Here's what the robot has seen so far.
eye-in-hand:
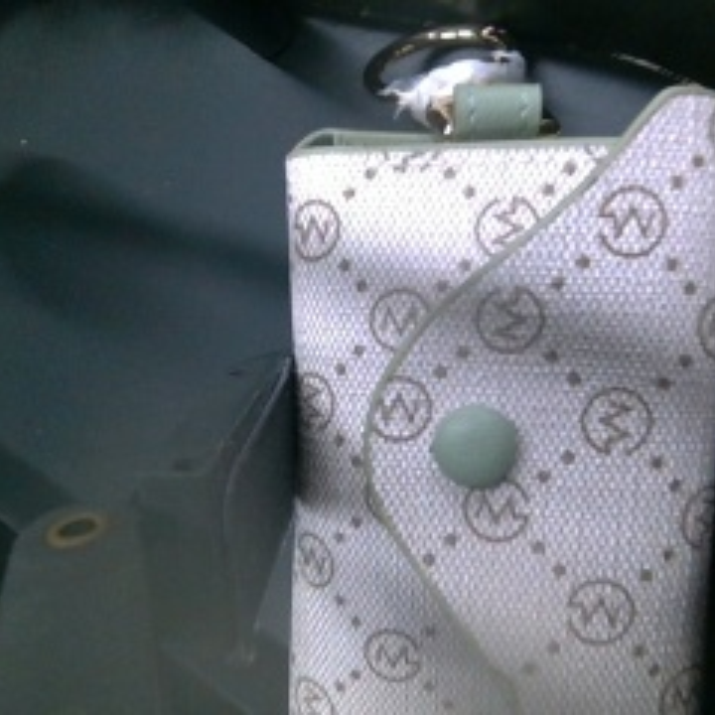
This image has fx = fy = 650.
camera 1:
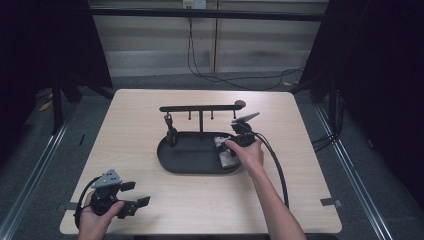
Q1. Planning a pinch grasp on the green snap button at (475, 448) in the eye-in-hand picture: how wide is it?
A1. 1.0 cm

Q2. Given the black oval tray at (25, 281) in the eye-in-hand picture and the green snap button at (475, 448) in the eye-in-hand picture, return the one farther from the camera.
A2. the black oval tray

